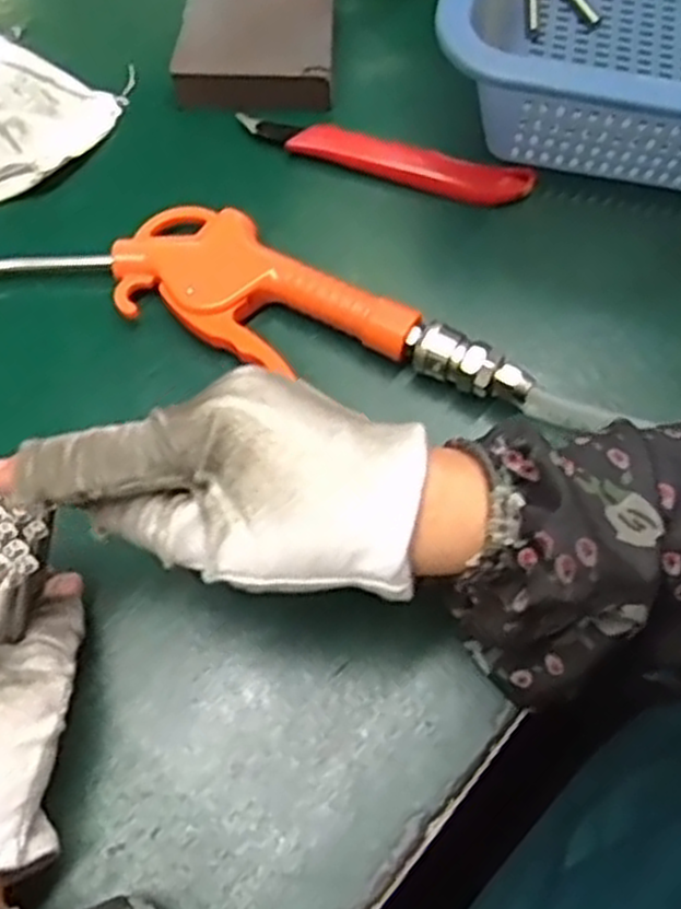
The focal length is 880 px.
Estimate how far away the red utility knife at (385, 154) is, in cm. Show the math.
Edge pixels: (237, 120), (535, 187)
True size across the line of sight ≈ 15.5 cm
Size in the image = √((535 - 237)² + (187 - 120)²) = 305 px
Depth = focal length × true size / size in the image = 880 × 15.5 / 305 = 44.7 cm
